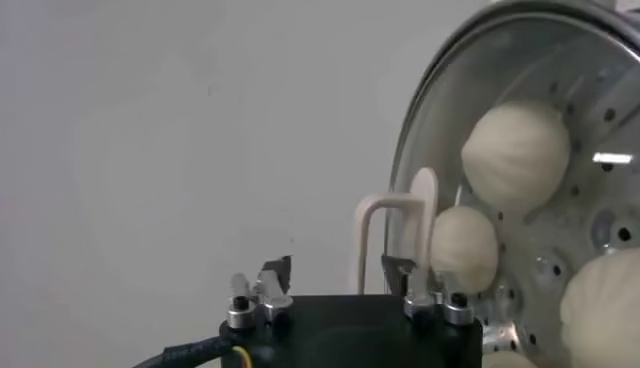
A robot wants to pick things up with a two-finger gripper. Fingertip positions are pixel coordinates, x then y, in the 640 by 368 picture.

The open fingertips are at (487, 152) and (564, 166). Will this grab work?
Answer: Yes

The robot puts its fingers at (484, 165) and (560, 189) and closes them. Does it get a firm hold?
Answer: Yes

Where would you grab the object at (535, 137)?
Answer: [[499, 215], [531, 91]]

